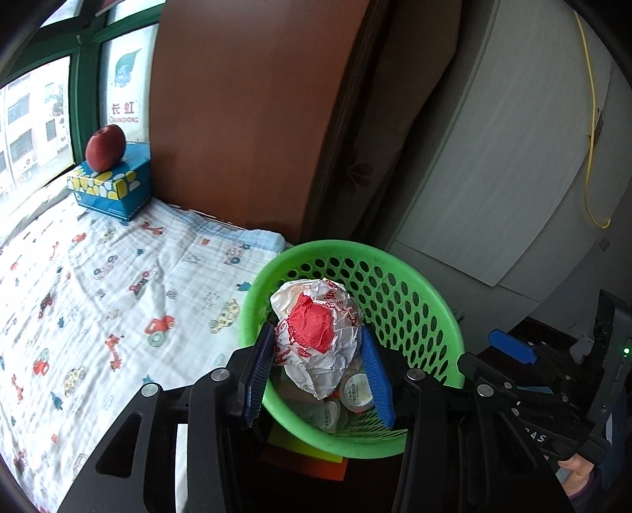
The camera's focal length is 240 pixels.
What's the depth of the crumpled red-and-white paper wrapper at [318, 339] in this frame?
10.9 cm
What's the depth of the perforated green plastic basket at [431, 316] in this frame?
31.5 cm
What's the depth of the spot at [222, 219] in this frame?
38.5 cm
What's the depth of the spot at [316, 167] in this frame?
29.1 cm
What's the depth of the spot at [333, 375] in this frame?
11.1 cm
